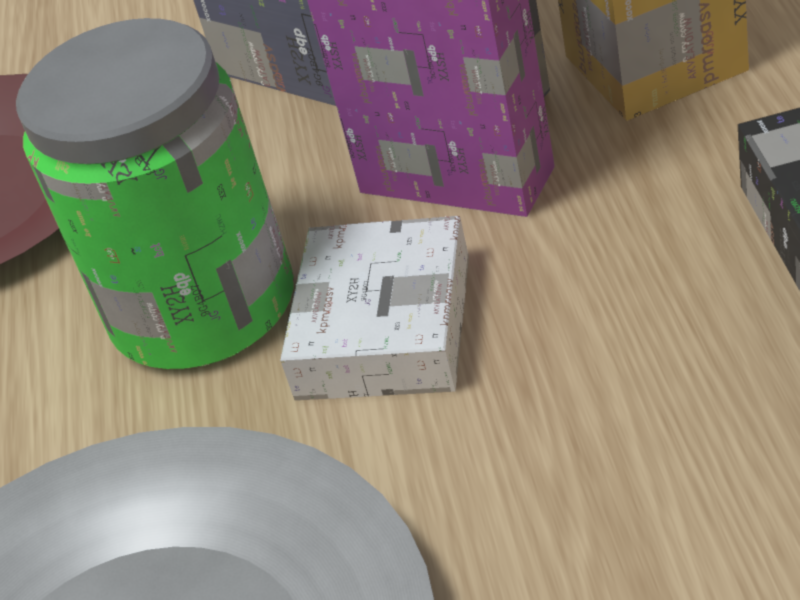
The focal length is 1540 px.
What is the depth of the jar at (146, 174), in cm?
65.4
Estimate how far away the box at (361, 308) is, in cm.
65.9
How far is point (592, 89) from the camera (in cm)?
77.2
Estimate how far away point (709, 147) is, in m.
0.723
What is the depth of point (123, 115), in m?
0.597
